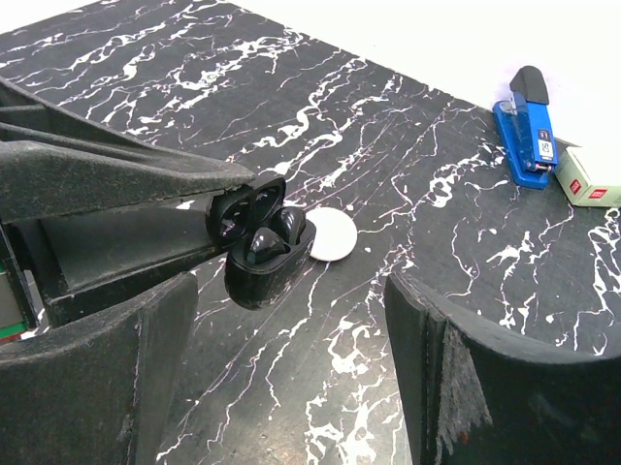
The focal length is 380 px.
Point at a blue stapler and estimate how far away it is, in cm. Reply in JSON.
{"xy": [529, 126], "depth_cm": 39.6}
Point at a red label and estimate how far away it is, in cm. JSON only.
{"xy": [600, 193], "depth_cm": 37.0}
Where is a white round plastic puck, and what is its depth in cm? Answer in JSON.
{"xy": [330, 234], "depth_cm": 31.3}
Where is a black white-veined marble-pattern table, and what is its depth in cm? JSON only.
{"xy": [437, 242], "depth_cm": 34.2}
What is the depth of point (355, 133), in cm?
42.5
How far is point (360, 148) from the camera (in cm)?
41.0
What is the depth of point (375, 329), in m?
0.285
